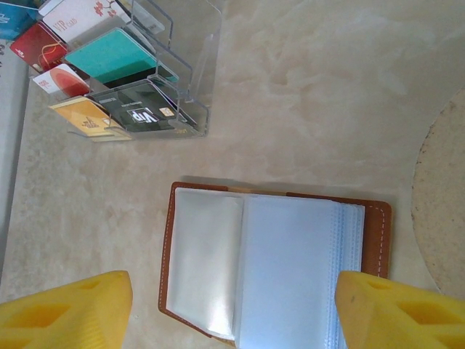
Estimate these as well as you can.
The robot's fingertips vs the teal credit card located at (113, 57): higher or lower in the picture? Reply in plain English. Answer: In the picture, the robot's fingertips appear lower than the teal credit card located at (113, 57).
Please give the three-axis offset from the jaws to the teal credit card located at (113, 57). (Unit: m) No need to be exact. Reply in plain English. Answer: 0.09 m left, 0.06 m up and 0.16 m forward in the hand's frame.
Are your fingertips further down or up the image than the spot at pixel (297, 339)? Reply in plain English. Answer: In the image, the fingertips appear further up.
